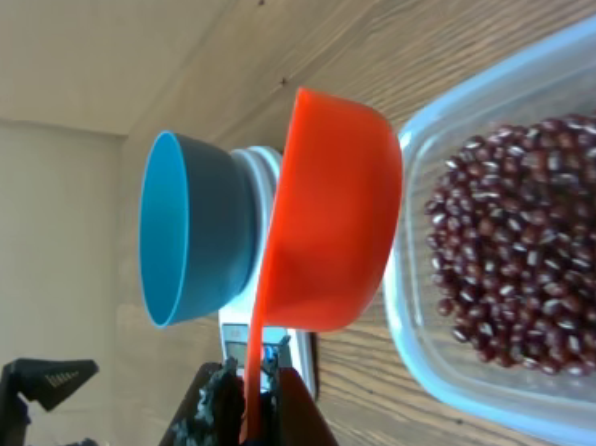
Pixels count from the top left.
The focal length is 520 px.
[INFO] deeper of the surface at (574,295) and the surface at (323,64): The surface at (323,64)
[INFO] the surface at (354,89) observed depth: 382 millimetres
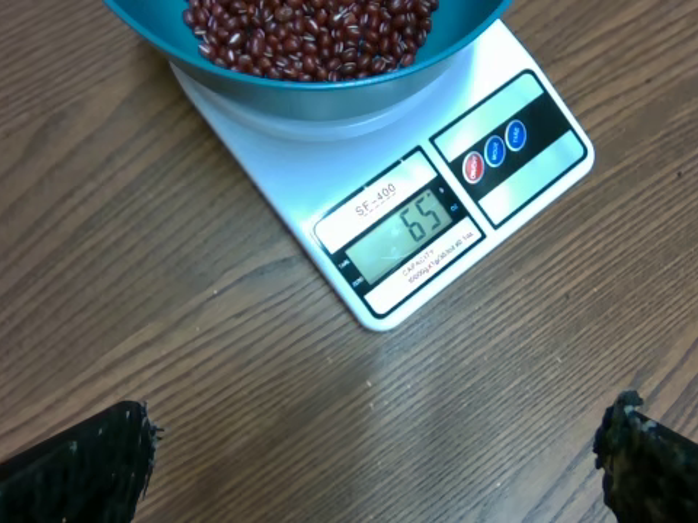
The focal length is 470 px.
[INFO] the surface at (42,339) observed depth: 229 millimetres
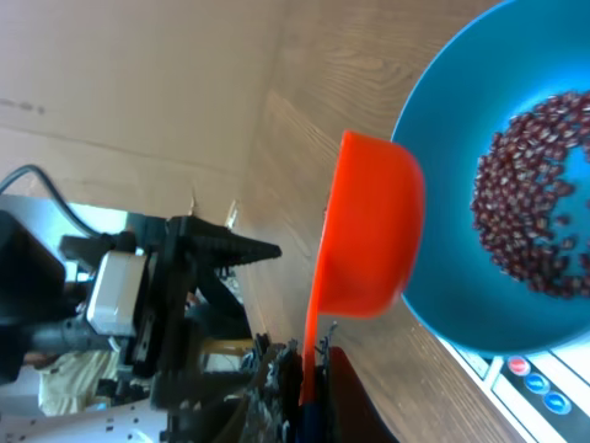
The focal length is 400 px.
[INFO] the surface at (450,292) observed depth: 230 millimetres
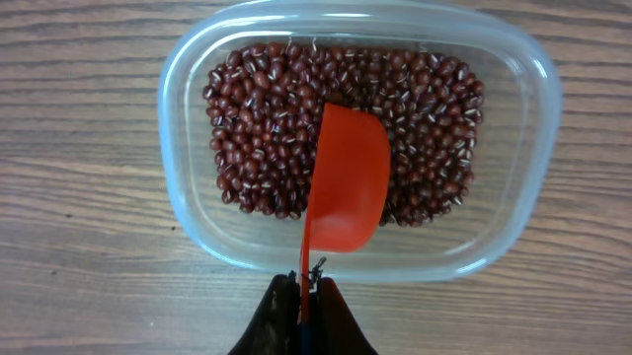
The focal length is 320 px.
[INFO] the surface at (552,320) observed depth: 249 millimetres
